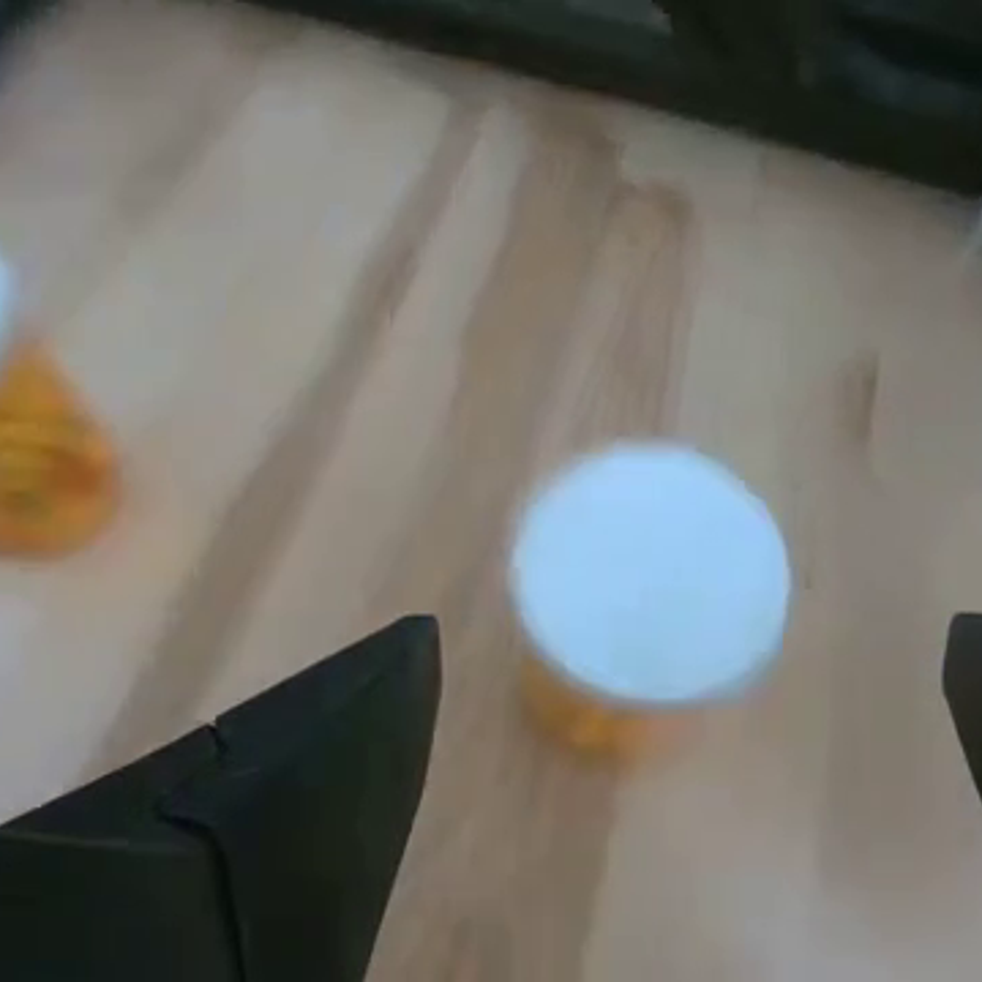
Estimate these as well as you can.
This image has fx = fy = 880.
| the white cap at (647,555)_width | 4.3cm |
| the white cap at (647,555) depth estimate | 13.9cm |
